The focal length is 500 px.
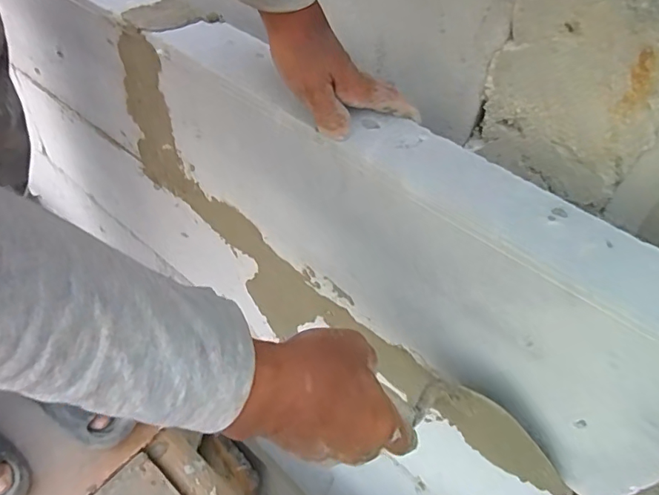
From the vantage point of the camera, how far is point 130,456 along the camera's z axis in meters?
0.728

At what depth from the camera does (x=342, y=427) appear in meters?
0.302

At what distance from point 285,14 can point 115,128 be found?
388 millimetres

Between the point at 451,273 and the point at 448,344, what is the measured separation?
84 millimetres

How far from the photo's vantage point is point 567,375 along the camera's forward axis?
0.373 m

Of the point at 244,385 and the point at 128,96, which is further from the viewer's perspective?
the point at 128,96

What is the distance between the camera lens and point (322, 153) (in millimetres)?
410

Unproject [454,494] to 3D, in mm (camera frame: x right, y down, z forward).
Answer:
(140, 278, 612)

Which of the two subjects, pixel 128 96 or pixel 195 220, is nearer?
pixel 128 96

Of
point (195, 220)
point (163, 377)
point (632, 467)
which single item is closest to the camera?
point (163, 377)

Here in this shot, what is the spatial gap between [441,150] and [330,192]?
9.8cm

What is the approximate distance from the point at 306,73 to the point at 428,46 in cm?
22.1

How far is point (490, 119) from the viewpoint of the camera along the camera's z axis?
0.511m

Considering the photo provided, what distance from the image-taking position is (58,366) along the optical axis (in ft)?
0.697

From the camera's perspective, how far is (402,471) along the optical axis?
0.650 metres

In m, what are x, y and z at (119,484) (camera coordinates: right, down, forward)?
(-0.291, 0.320, 0.699)

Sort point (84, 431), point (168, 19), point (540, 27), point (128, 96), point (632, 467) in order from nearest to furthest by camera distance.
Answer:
1. point (632, 467)
2. point (540, 27)
3. point (168, 19)
4. point (128, 96)
5. point (84, 431)

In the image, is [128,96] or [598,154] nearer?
[598,154]

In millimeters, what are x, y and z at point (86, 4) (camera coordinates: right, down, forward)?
(-275, -274, 519)

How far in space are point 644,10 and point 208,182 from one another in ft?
1.421

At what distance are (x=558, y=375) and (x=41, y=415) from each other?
0.720 m

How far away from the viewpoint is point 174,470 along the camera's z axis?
2.404 feet

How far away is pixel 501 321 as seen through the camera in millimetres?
384
